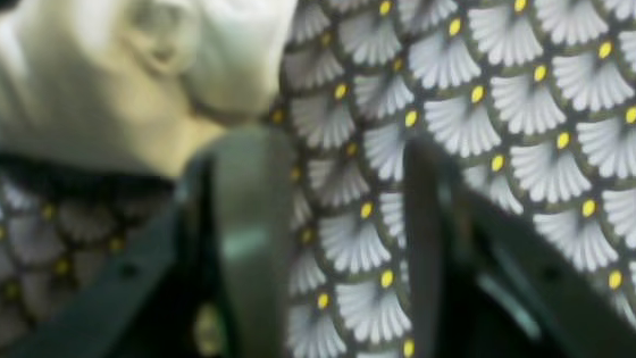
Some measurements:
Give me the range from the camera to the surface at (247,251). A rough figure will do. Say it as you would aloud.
Nine centimetres.
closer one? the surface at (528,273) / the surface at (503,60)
The surface at (528,273).
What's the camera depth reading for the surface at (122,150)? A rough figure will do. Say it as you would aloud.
Twenty-four centimetres.
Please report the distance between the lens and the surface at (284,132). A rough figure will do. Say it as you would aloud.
Twenty-six centimetres.
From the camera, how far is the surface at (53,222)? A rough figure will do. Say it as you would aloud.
Twenty-eight centimetres.
